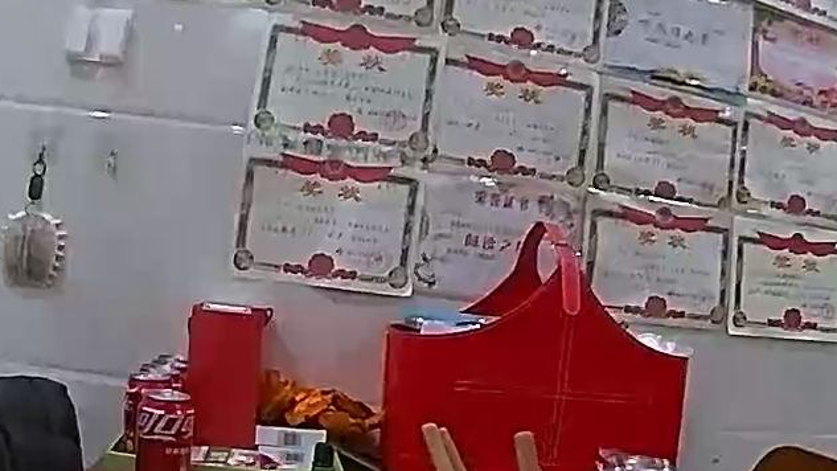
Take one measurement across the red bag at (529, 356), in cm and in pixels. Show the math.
Physical size ≈ 43.3 cm
Edges: (382, 353), (688, 361)
Apparent size = sqrt((688 - 382)^2 + (361 - 353)^2) = 306 px
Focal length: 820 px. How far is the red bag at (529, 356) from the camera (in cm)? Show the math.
Depth = focal length * physical size / apparent size = 820 * 43.3 / 306 = 116.0 cm
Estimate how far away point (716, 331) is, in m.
1.402
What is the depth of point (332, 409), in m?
1.088
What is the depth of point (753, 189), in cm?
141.9
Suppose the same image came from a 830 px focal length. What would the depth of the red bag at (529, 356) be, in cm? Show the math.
Depth = focal length * physical size / apparent size = 830 * 43.3 / 306 = 117.4 cm
